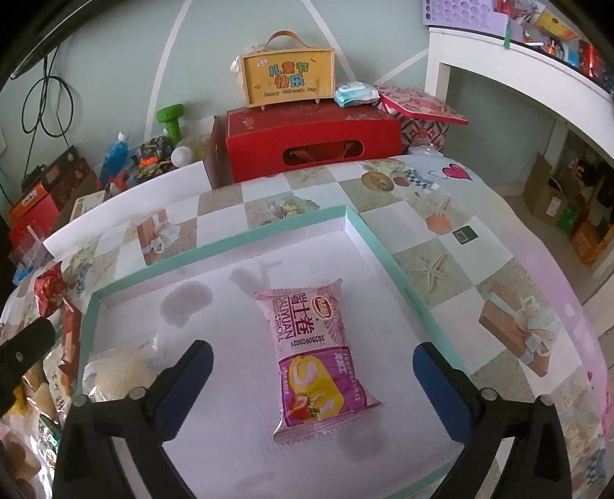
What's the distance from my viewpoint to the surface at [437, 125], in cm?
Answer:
Maybe 48.4 cm.
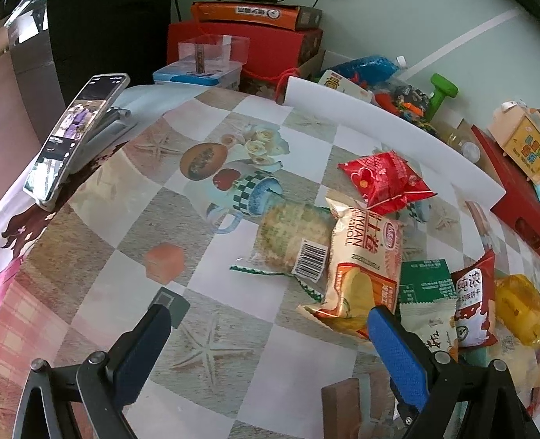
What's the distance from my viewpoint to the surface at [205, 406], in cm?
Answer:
Maybe 10.5 cm.
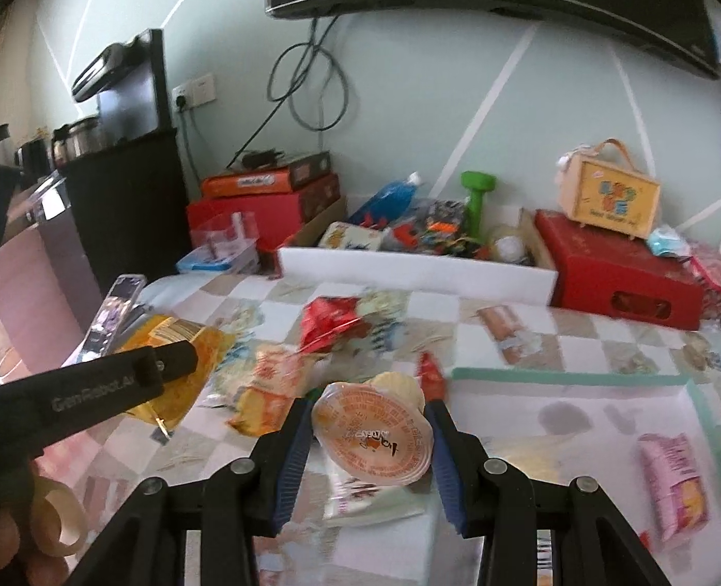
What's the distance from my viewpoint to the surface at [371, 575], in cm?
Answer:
Maybe 14.2 cm.
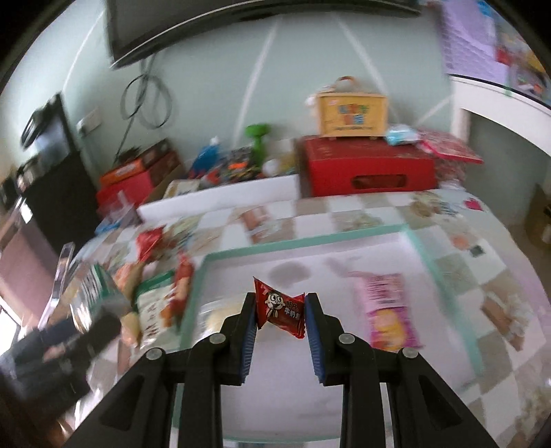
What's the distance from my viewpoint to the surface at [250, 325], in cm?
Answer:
Maybe 9.0 cm.
